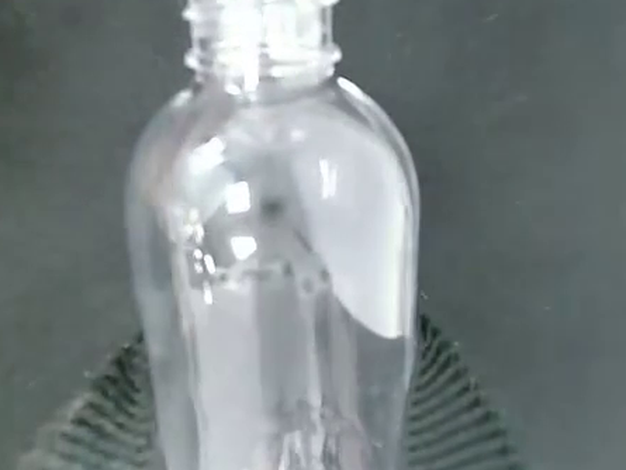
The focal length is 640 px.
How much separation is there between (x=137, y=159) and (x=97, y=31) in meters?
0.029

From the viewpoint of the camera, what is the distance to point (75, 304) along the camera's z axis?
0.156 metres

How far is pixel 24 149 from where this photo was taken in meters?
0.146

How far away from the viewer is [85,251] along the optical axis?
0.154 m

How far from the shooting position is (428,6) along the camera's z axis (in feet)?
0.517

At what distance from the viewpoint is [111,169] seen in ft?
0.492

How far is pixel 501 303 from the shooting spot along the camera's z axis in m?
0.181

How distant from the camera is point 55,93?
0.144m

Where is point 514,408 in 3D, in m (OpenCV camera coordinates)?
(0.060, 0.052, 0.190)

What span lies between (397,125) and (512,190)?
0.125 ft

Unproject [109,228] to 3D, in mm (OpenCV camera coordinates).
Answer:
(-49, -1, 153)

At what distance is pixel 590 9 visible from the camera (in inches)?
6.51

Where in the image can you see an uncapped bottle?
(275, 194)

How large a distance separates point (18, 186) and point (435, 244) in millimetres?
104

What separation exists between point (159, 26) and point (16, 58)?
32mm
